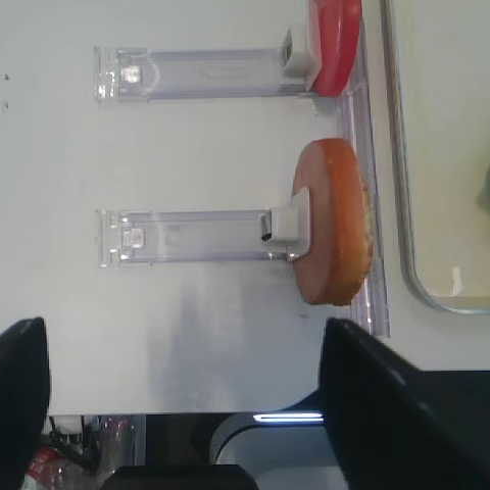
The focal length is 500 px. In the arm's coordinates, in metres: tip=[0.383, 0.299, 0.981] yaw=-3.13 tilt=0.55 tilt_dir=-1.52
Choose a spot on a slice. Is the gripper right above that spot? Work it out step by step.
Slice: at (330, 273)
Going straight down, the gripper lands at: (187, 319)
Offset right in the image ≈ 0.071 m
Offset up in the image ≈ 0.023 m
Image right, in the arm's axes = (cos(yaw), sin(yaw)) = (cos(-3.13), sin(-3.13)) = (-1.000, -0.012)
Image up, in the arm's axes = (-sin(yaw), cos(yaw)) = (0.012, -1.000)
Move = offset right × image right + offset up × image up = 0.071 × (-1.000, -0.012) + 0.023 × (0.012, -1.000) = (-0.071, -0.024) m
Target = tip + move = (0.383, 0.299) + (-0.071, -0.024) = (0.312, 0.275) m
Length of the move = √((-0.071)² + (-0.024)²) = 0.075 m
Lined up (within 0.02 m)? 0.075 ≥ 0.02, so no
